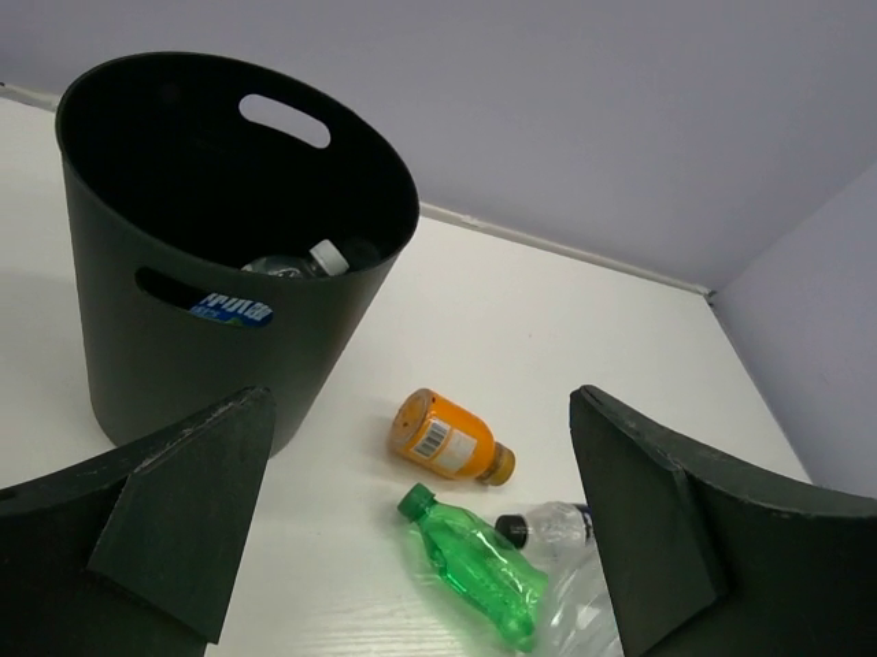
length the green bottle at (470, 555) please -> That's around 140 mm.
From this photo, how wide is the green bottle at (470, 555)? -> 56 mm, roughly.
